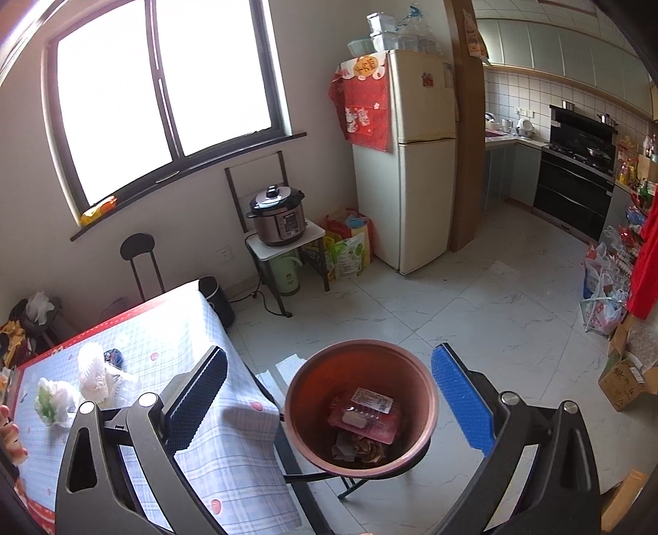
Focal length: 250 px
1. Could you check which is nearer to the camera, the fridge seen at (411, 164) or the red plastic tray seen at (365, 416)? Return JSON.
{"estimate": "red plastic tray"}
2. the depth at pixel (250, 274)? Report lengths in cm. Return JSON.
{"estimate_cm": 173.0}
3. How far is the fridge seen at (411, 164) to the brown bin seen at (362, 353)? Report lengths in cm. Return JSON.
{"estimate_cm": 107.9}
